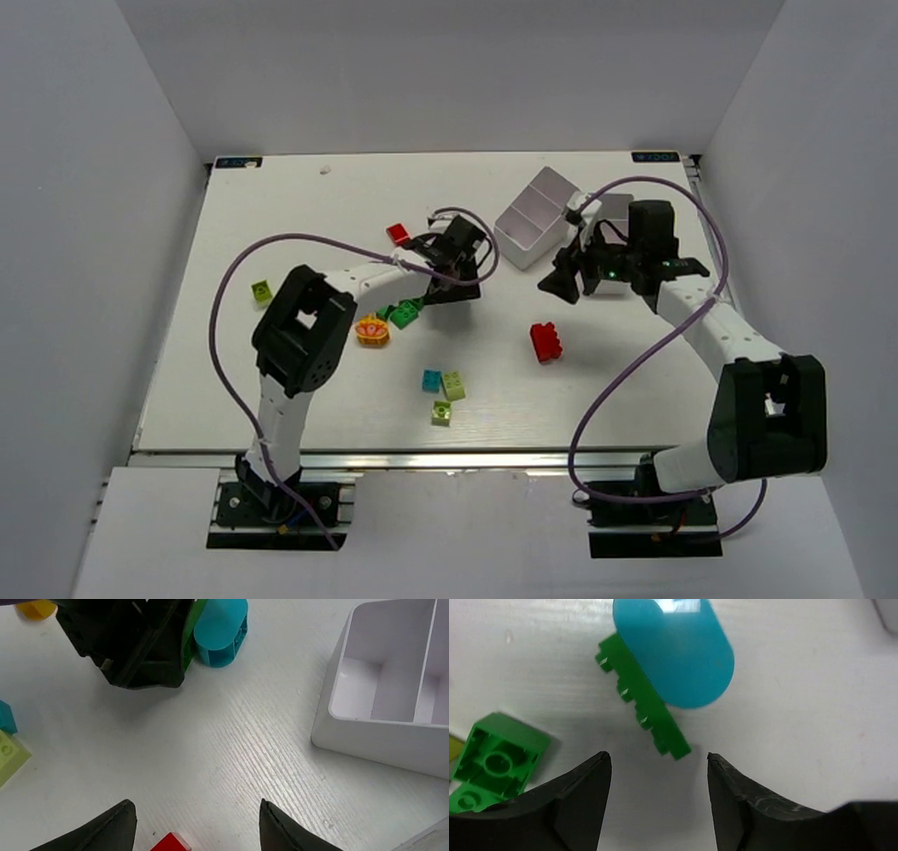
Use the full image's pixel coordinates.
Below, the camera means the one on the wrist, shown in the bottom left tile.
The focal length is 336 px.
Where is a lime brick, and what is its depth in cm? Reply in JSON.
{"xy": [0, 756], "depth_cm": 30.2}
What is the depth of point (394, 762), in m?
0.272
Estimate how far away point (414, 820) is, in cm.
27.5
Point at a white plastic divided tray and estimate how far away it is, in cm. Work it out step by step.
Location: (399, 741)
Endpoints: (397, 599), (397, 765)
Apparent span = 765 − 599 = 166 px
True span ≈ 12.4 cm
Depth = focal length × true span / apparent span = 336 × 12.4 / 166 = 25.1 cm
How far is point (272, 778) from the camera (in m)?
0.293
